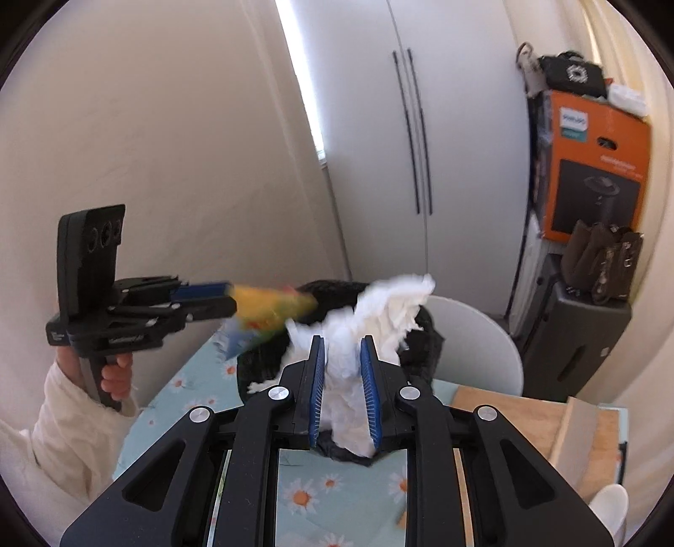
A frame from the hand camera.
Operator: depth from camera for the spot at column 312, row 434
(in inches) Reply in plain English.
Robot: It's roughly 2.7 inches from the lens.
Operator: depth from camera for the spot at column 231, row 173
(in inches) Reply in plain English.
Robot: It's roughly 26.1 inches from the lens.
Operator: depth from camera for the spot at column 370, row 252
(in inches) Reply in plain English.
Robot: It's roughly 59.5 inches from the lens.
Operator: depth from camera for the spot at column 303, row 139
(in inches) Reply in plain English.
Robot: It's roughly 40.7 inches from the lens.
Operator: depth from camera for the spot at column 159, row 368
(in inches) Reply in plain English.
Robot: It's roughly 20.8 inches from the lens.
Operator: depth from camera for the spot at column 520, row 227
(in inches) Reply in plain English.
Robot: It's roughly 37.7 inches from the lens.
